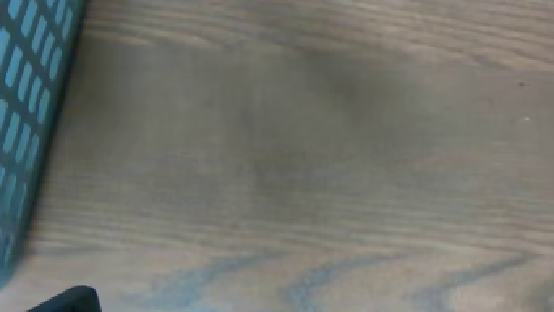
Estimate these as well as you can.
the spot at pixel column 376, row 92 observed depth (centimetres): 48.2
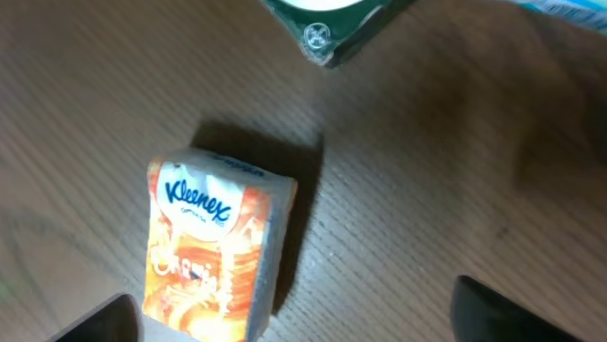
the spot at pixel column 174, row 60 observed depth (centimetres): 15.3
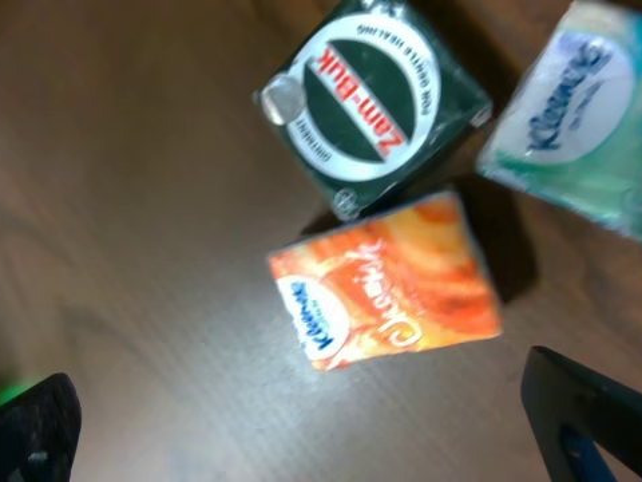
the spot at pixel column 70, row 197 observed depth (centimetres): 24.7
